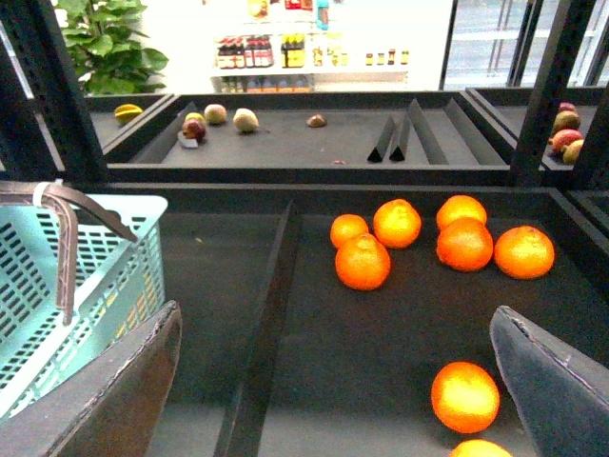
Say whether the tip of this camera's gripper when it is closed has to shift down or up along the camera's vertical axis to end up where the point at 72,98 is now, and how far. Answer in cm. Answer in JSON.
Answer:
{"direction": "up", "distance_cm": 31.8}

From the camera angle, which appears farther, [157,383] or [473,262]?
[473,262]

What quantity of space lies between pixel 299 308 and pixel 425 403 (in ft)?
0.815

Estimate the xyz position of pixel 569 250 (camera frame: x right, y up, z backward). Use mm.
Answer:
(507, -34, -718)

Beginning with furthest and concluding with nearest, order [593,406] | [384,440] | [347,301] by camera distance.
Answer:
[347,301], [384,440], [593,406]

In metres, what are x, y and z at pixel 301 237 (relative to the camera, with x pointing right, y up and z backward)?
(-0.008, -0.010, -0.824)

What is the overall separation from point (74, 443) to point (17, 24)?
0.951 m

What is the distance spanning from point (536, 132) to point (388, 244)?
392 mm

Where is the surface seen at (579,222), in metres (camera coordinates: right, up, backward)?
(0.516, 0.020, -0.703)

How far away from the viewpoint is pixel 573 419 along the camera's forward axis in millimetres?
73

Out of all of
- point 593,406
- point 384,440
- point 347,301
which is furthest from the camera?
point 347,301

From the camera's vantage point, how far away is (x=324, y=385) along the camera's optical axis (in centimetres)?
53.8

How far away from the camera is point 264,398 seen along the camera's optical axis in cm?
50.2

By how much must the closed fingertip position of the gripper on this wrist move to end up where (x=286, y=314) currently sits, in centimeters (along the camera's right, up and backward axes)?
(-3.8, -11.6, -54.5)

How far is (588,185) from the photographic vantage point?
2.663 feet

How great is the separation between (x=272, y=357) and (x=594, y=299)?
0.545m

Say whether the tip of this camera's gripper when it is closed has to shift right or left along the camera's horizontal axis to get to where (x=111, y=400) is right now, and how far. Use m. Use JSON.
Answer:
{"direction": "left", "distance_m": 0.043}

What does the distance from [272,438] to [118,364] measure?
1.539ft

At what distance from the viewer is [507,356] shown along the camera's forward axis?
0.092 metres

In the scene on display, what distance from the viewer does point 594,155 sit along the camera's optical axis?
792mm

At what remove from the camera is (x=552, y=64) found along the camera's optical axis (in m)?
0.697

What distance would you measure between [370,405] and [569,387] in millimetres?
478

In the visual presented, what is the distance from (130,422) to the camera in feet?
0.249

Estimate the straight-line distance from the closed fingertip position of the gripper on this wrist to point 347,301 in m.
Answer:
0.573

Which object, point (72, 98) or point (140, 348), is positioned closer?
point (140, 348)

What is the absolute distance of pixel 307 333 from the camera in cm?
61.2

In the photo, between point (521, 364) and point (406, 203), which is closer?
point (521, 364)
